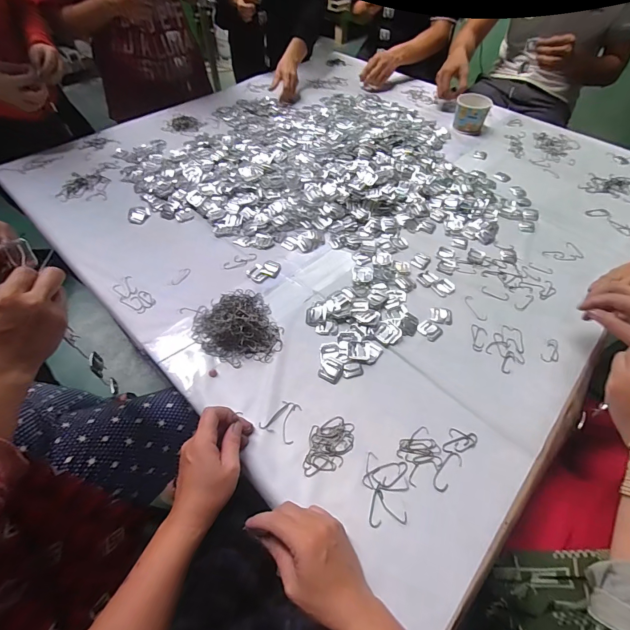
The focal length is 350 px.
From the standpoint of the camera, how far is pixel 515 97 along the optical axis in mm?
1210

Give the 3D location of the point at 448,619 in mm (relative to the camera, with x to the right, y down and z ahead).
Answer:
(131, 294, 345)

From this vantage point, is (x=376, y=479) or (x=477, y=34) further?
(x=477, y=34)

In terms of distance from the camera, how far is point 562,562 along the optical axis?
1.298 ft

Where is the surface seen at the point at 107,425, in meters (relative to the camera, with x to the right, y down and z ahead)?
(-0.308, 0.163, 0.540)

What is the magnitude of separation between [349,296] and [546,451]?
34.6cm

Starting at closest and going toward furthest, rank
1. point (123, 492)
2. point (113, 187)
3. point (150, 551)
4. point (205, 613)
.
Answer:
point (150, 551)
point (205, 613)
point (123, 492)
point (113, 187)

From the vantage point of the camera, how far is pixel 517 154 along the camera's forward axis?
890mm

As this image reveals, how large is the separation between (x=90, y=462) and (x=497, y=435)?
547 mm

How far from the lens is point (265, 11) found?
1.146 m

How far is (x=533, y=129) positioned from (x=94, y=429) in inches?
50.31

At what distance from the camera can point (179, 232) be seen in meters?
0.713

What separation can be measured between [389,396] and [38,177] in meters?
0.960

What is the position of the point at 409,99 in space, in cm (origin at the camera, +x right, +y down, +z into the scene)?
(31.3, -71.2, 111.0)

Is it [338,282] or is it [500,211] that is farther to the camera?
[500,211]

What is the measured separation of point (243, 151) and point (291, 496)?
0.794 meters

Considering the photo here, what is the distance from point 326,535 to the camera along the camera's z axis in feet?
1.128

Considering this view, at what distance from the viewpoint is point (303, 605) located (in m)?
0.327

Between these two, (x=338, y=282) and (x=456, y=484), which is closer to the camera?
(x=456, y=484)

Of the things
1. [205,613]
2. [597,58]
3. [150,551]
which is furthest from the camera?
[597,58]

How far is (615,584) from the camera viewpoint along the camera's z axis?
0.902ft

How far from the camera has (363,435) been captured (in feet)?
1.491

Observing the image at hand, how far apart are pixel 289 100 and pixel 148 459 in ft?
3.496
